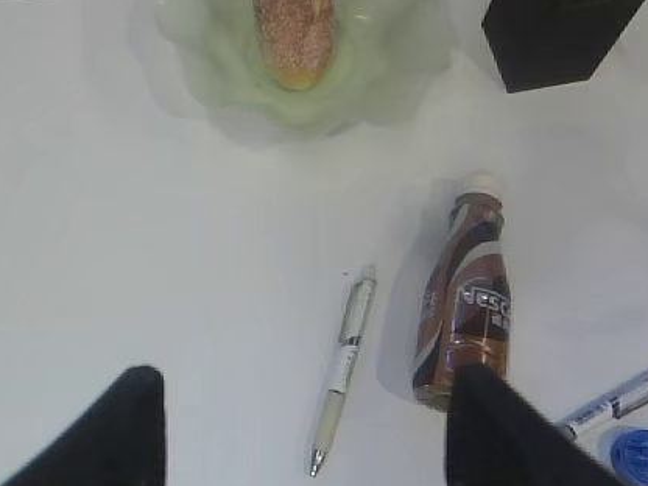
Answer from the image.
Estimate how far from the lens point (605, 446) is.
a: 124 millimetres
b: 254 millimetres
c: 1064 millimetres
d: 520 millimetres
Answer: d
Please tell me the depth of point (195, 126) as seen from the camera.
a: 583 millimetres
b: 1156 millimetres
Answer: a
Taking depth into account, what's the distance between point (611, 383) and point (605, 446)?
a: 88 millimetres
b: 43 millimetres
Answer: b
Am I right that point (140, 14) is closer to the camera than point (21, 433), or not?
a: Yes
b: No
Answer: b
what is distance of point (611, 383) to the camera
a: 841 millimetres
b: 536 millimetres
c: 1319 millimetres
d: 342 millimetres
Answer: b
